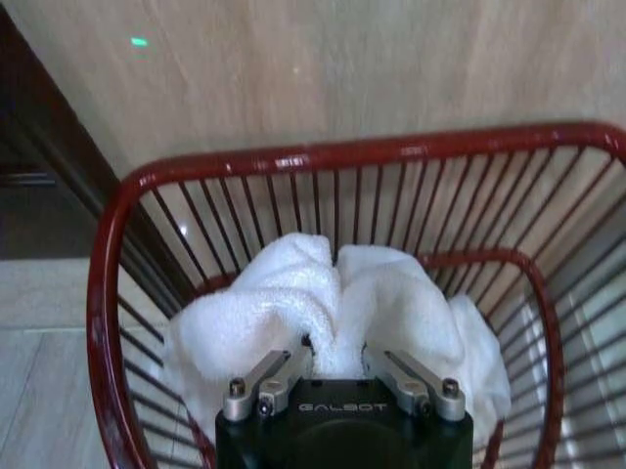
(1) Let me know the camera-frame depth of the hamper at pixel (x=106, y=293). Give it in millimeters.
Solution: That's 221 mm.
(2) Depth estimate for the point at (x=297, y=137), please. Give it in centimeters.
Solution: Its depth is about 26.7 cm.
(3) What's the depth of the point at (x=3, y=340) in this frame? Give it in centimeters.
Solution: The point at (x=3, y=340) sits about 79.4 cm away.
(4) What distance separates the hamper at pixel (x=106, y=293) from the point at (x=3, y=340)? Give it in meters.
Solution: My estimate is 0.874 m.
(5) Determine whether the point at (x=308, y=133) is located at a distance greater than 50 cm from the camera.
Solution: nope
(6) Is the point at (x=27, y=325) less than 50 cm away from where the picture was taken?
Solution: nope
